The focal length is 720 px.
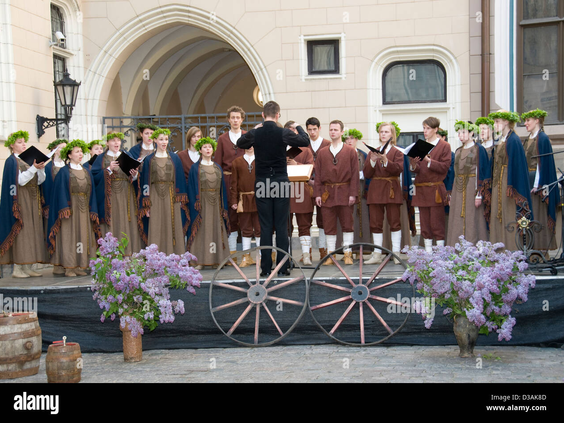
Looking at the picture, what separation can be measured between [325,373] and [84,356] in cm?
257

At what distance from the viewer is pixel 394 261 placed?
25.6ft

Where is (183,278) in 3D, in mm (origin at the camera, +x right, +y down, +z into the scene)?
(-879, 602, 6423)

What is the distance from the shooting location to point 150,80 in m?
16.1

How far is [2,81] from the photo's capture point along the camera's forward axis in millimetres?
10231

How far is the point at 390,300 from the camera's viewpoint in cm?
654

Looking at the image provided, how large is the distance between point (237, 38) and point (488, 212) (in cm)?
582

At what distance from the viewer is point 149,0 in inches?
479

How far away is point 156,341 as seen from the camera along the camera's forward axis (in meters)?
6.96

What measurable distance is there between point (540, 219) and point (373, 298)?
2553 millimetres

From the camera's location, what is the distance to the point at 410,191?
862 centimetres

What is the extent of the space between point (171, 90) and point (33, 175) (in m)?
9.23

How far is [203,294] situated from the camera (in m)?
6.84

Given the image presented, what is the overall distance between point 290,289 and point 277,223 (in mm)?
792

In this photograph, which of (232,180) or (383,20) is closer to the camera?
(232,180)

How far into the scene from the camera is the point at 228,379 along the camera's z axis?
549cm

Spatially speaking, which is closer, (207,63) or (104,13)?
(104,13)

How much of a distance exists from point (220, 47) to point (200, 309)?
1160 centimetres

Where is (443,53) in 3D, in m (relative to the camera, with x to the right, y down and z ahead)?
(2.57, -2.51, 11.44)

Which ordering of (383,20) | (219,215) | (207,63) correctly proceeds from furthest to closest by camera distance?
(207,63)
(383,20)
(219,215)

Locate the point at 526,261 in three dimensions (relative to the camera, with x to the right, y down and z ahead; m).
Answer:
(2.41, 0.49, 7.12)
